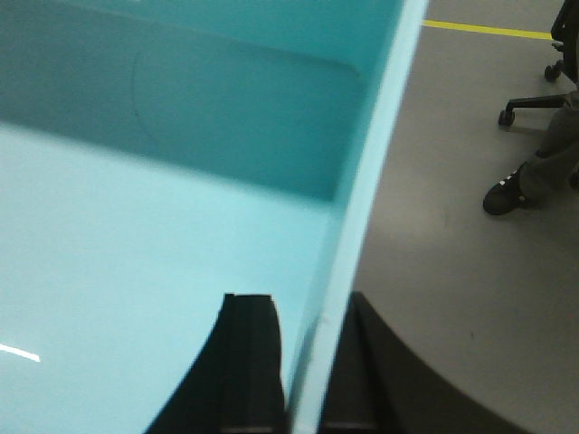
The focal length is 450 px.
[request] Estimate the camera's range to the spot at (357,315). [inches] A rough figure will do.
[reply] 4 inches.
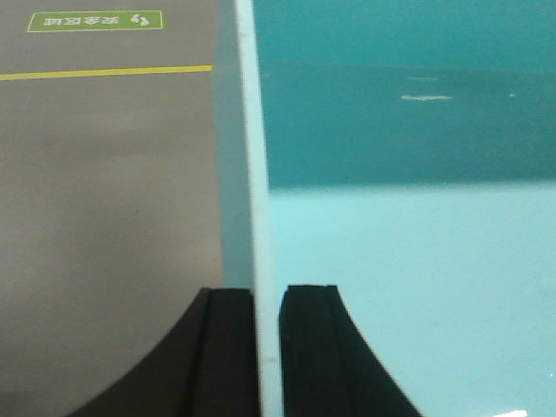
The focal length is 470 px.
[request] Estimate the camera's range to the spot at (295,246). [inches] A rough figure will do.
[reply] 9 inches.
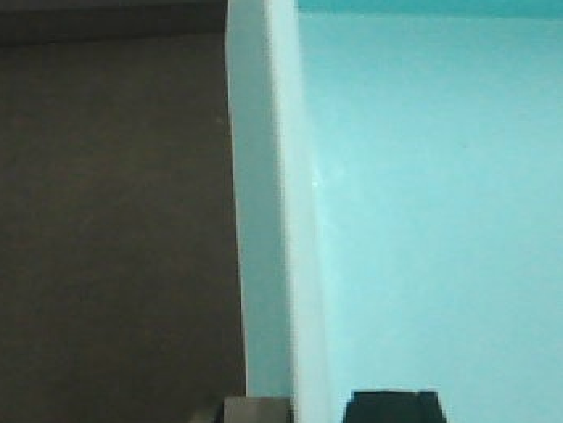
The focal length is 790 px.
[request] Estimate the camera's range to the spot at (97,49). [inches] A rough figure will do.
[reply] 36 inches.
